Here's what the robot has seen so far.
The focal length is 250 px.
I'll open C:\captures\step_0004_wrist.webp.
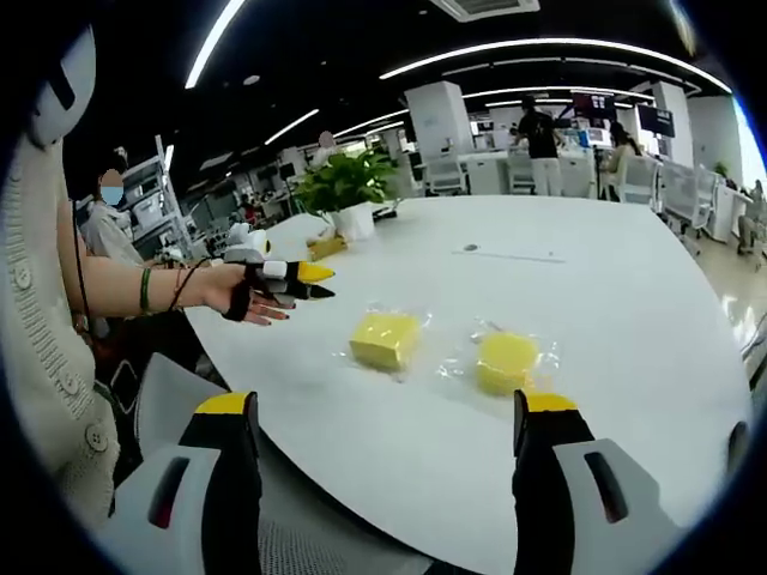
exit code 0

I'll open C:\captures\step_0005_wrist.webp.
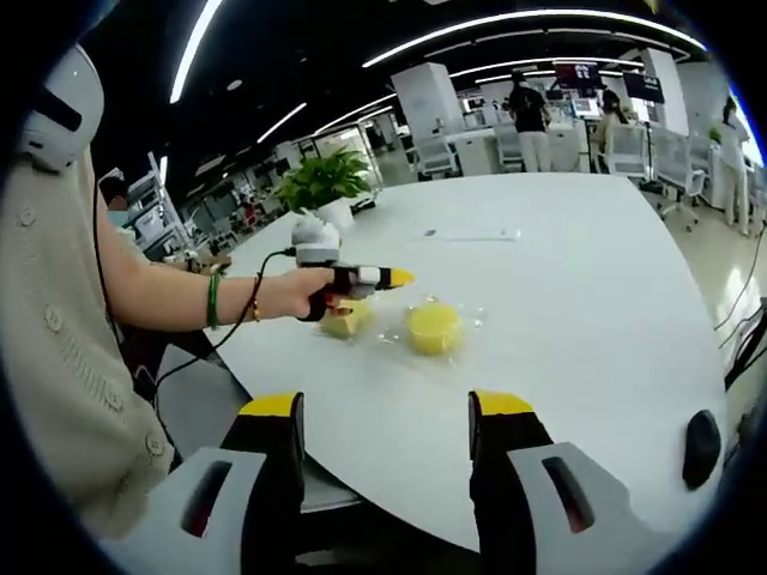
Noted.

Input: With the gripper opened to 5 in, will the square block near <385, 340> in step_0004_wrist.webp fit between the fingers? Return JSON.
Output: {"estimate": true}
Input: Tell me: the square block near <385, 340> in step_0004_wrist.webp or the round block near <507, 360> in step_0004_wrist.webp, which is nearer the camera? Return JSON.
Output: {"estimate": "round block"}
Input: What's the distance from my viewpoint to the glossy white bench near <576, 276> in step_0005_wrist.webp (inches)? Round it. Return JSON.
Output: {"estimate_in": 14}
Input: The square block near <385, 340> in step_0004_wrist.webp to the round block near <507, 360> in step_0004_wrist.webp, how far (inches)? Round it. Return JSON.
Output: {"estimate_in": 7}
